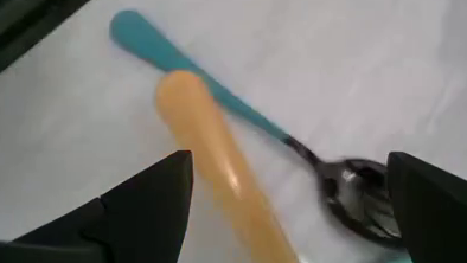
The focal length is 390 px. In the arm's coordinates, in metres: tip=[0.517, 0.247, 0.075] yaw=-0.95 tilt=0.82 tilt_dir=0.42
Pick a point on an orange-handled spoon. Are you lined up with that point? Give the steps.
Orange-handled spoon: pixel (222, 172)
Going straight down, the gripper lands at: (259, 197)
Offset right in the picture: about -0.016 m
Offset up in the picture: about 0.009 m
Picture right, in the arm's axes = (cos(yaw), sin(yaw)) = (cos(-0.95), sin(-0.95)) = (0.582, -0.813)
Picture up, in the arm's axes = (-sin(yaw), cos(yaw)) = (0.813, 0.582)
Move = offset right * picture right + offset up * picture up = -0.016 * (0.582, -0.813) + 0.009 * (0.813, 0.582) = (-0.002, 0.018) m
New position = tip + move = (0.517, 0.247) + (-0.002, 0.018) = (0.515, 0.265) m
Length of the move = sqrt((-0.002)^2 + 0.018^2) = 0.018 m
Lined up (within 0.02 m)? 0.018 < 0.02, so yes
